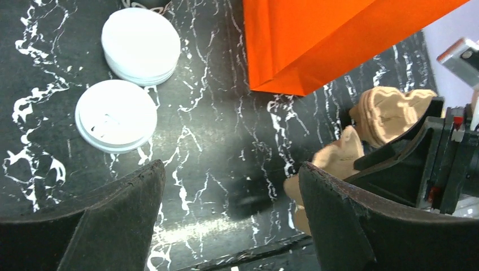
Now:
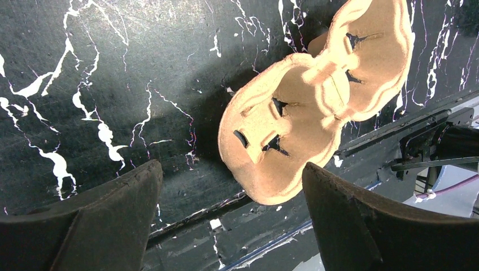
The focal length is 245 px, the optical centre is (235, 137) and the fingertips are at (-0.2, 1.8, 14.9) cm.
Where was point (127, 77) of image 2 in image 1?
[198, 166]
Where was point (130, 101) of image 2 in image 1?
[197, 178]
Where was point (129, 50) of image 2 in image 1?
[201, 153]
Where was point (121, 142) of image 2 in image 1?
[189, 199]
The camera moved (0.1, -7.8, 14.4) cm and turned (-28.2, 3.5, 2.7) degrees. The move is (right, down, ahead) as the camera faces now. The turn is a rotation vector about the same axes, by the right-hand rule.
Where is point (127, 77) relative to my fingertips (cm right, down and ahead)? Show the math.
In image 1: (198, 166)
Lens distortion: small
Corrected for the turn = (198, 166) rotated by (28.2, -3.5, -2.7) degrees = (178, 43)
Disparity in x = 178 - 127 = 51 px
Pixels from centre = 178 - 235 = -57 px
Depth = (focal length · move right - pixels from centre · move ahead) / disparity = (245 · 0.1 - (-57) · 14.4) / 51 = (24.5 - (-820.8)) / 51 = 845.3 / 51 = 16.6 cm
Right of the camera = (x - centre x) · depth / focal length = (127 - 235) · 16.6 / 245 = -7.3 cm
Down from the camera = (y - centre y) · depth / focal length = (77 - 137) · 16.6 / 245 = -4.1 cm
From the fingertips = (right, down, depth) - fingertips = (-7.3, -4.1, 16.6) - (-0.2, 1.8, 14.9) = (-7.1, -5.9, 1.7) cm
Between the fingers? no
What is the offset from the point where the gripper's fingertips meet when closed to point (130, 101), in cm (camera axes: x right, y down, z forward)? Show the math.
In image 1: (197, 178)
Lens distortion: small
Corrected for the turn = (197, 178) rotated by (28.2, -3.5, -2.7) degrees = (178, 56)
Disparity in x = 178 - 130 = 48 px
Pixels from centre = 178 - 235 = -57 px
Depth = (focal length · move right - pixels from centre · move ahead) / disparity = (245 · 0.1 - (-57) · 14.4) / 48 = (24.5 - (-820.8)) / 48 = 845.3 / 48 = 17.6 cm
Right of the camera = (x - centre x) · depth / focal length = (130 - 235) · 17.6 / 245 = -7.5 cm
Down from the camera = (y - centre y) · depth / focal length = (101 - 137) · 17.6 / 245 = -2.6 cm
From the fingertips = (right, down, depth) - fingertips = (-7.5, -2.6, 17.6) - (-0.2, 1.8, 14.9) = (-7.3, -4.4, 2.7) cm
Between the fingers? no
